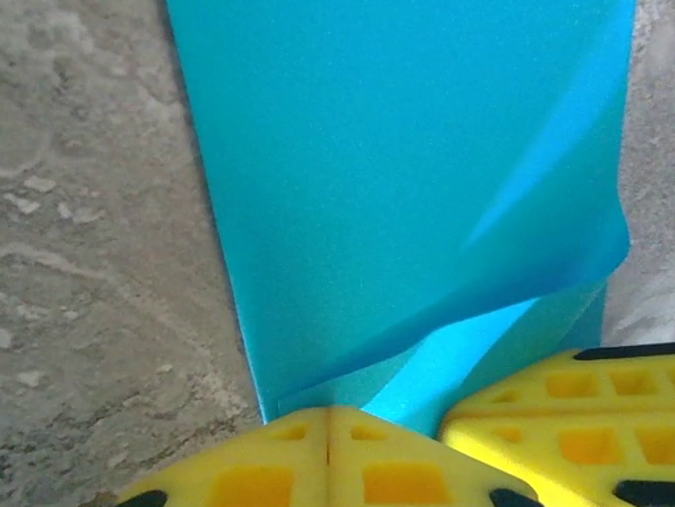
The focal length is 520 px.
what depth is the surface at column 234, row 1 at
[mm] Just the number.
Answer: 64
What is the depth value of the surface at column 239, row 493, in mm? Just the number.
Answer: 71
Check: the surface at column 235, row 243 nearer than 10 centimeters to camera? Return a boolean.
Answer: true
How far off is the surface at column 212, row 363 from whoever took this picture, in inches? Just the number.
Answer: 3.1
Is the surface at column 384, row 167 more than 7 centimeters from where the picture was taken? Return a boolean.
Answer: true
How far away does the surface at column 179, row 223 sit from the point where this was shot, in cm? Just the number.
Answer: 7.0
